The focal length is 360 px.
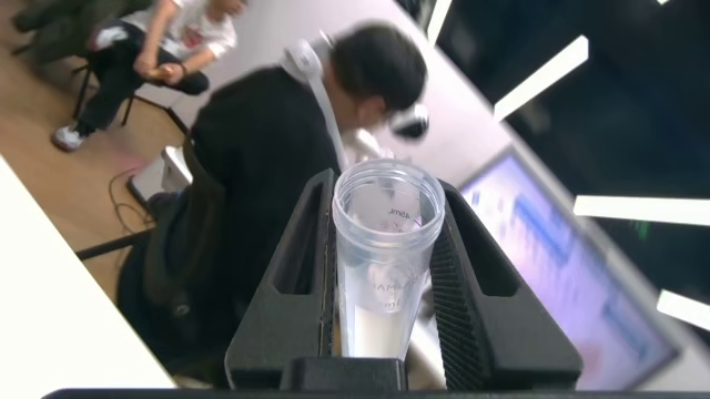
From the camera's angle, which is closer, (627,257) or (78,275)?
(78,275)

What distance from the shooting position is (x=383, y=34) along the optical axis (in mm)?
724

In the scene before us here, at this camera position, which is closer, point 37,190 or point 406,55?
point 406,55

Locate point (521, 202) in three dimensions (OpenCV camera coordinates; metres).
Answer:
(1.372, -0.009, 2.908)

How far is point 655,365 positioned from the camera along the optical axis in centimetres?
271.9

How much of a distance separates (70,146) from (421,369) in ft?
5.960

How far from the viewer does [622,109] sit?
3321mm

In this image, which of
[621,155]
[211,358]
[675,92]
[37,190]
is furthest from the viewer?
[621,155]

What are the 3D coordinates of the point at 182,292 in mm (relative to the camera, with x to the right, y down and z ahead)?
(-316, 165, 666)

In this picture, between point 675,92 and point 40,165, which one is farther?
point 675,92

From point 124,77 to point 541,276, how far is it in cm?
304.5

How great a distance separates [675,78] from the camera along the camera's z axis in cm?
298.1

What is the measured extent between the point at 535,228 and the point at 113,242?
9.285 ft

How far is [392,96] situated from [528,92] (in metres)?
3.477

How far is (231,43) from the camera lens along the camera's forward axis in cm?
213.9

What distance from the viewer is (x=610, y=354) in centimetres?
272.1

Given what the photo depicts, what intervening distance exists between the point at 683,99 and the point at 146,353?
13.567 ft

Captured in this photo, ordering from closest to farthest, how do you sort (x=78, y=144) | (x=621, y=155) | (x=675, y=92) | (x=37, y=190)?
(x=37, y=190) < (x=78, y=144) < (x=675, y=92) < (x=621, y=155)

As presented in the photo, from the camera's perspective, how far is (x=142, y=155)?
224.3 cm

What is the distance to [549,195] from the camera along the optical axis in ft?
9.589

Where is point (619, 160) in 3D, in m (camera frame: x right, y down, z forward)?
(2.632, -0.427, 3.515)

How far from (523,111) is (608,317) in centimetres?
217.2

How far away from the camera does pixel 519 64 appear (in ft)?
13.094
